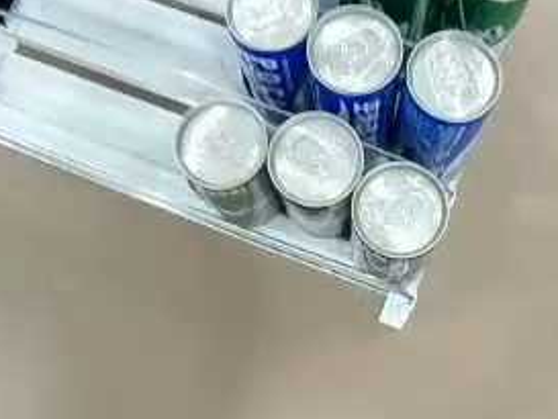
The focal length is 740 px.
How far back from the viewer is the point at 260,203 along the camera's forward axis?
1.470ft

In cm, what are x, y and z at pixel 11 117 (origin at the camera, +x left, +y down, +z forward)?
(20.9, -7.2, 54.5)

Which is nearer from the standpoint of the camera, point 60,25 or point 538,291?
point 538,291

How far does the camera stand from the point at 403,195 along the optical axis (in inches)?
15.13

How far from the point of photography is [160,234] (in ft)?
1.71

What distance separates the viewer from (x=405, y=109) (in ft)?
1.30

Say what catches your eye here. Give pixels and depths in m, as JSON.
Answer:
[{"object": "cans", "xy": [360, 60], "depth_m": 0.384}]

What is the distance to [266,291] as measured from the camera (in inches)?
19.90

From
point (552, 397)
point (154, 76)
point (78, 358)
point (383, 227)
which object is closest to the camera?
point (383, 227)

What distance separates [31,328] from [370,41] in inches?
12.46

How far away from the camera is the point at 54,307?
1.695ft

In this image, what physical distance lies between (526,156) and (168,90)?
266 mm

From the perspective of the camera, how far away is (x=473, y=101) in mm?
375

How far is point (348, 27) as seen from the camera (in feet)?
1.28

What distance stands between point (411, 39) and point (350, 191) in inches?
5.18

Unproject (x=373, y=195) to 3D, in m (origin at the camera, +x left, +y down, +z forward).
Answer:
(-0.049, -0.008, 0.385)

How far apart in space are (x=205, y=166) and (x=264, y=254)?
0.423 ft

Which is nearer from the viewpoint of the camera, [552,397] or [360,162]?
[360,162]
